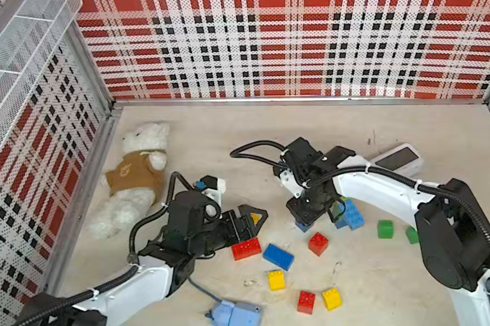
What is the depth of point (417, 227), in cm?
55.0
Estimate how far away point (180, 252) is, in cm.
69.5
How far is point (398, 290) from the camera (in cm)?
87.7
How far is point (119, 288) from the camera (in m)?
0.524
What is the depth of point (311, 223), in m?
0.845
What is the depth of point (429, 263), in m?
0.564
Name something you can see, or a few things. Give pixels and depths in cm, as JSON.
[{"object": "yellow square lego brick", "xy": [276, 278], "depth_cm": 86.8}, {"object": "white digital clock", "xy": [408, 162], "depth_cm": 102.5}, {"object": "white teddy bear brown shirt", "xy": [133, 187], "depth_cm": 93.4}, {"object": "red long lego brick", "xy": [243, 250], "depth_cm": 91.3}, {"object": "yellow small lego brick", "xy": [333, 298], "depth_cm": 84.5}, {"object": "red small lego brick", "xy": [318, 243], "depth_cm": 90.2}]
